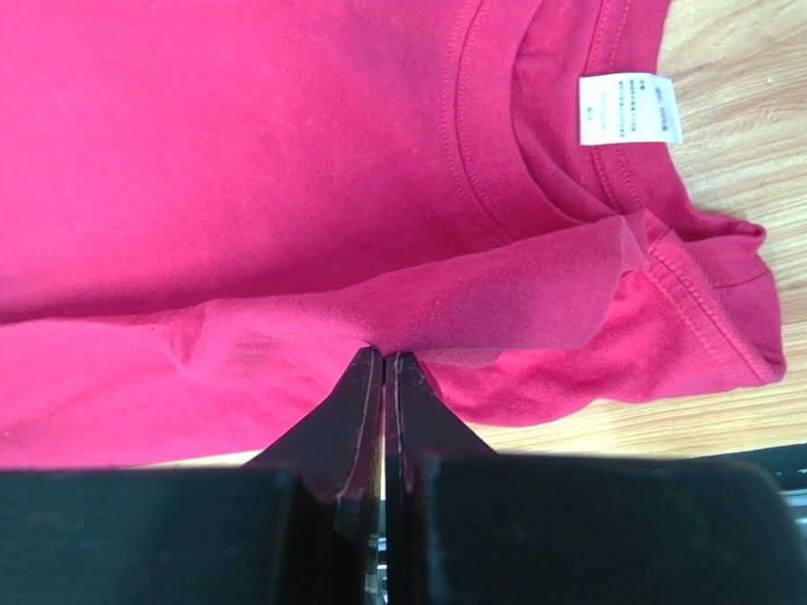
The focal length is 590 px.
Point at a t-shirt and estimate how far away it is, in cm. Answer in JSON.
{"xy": [177, 180], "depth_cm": 26.4}
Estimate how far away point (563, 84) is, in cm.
22.3
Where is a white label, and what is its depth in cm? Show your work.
Position in the image: (630, 114)
Endpoints: (579, 109), (676, 107)
Size in the image = sqrt((676 - 579)^2 + (109 - 107)^2) = 97 px
Actual size: about 3.4 cm
Depth = focal length * actual size / size in the image = 590 * 3.4 / 97 = 20.7 cm
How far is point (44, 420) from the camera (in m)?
0.32
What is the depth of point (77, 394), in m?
0.31
